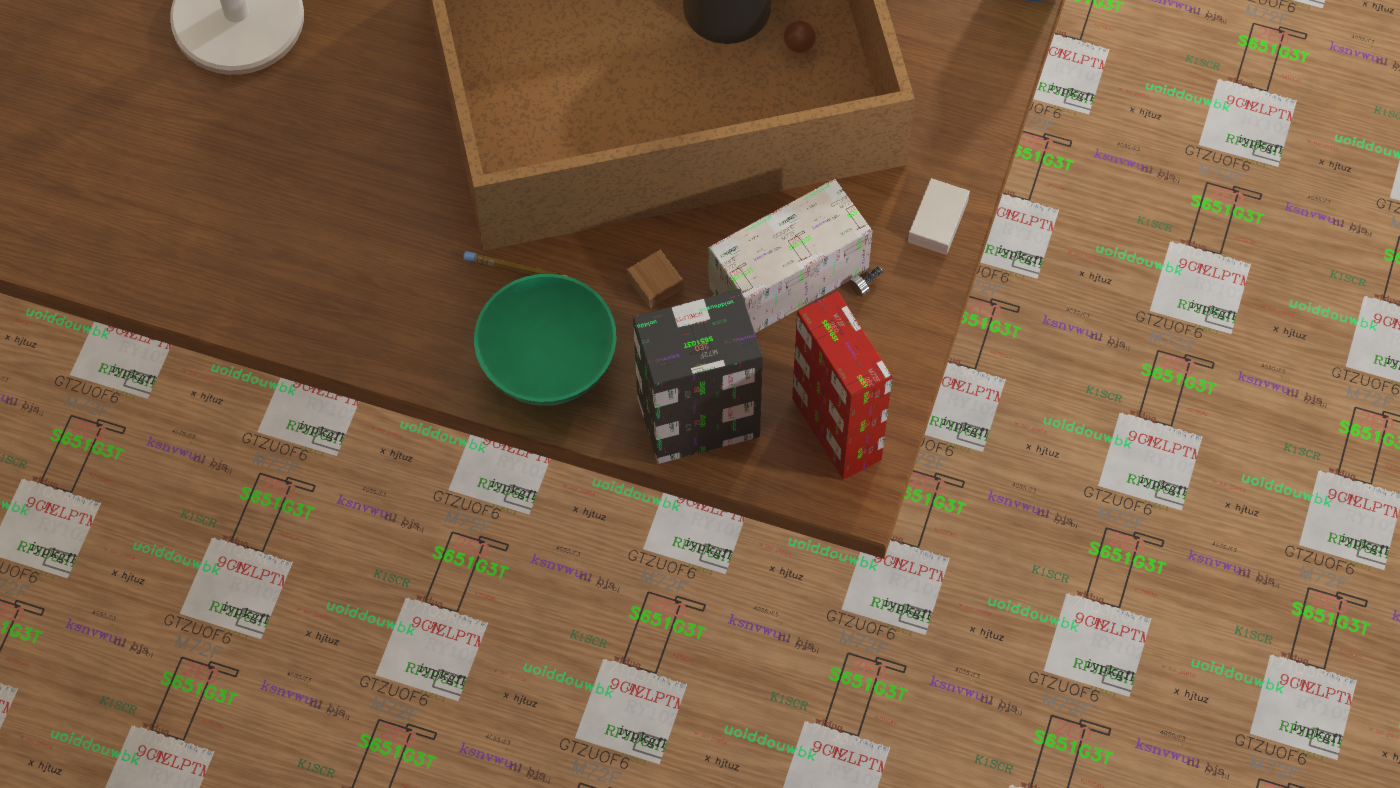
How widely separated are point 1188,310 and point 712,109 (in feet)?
3.35

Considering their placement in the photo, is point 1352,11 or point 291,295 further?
point 1352,11

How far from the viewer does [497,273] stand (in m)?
2.70

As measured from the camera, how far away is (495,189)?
2611mm

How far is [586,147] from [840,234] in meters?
0.28

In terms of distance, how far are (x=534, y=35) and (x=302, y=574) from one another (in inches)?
35.61

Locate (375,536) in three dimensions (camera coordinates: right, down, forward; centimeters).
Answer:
(-38.1, 16.7, 347.0)

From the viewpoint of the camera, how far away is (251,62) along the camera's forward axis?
2.78 m

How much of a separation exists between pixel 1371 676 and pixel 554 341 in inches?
47.85

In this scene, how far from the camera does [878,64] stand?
2723 mm

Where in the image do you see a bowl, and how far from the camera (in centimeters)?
[545, 339], 266.6 centimeters

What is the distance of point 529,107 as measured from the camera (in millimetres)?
2768

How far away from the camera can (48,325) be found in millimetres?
3588

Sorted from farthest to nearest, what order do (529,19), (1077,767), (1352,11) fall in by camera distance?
1. (1352,11)
2. (1077,767)
3. (529,19)

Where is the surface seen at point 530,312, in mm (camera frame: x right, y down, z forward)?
(-153, -73, 2665)

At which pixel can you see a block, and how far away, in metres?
(655, 279), 2.673 metres

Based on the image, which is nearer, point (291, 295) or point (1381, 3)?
point (291, 295)

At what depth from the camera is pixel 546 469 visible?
137.99 inches

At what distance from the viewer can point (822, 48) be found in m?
2.79
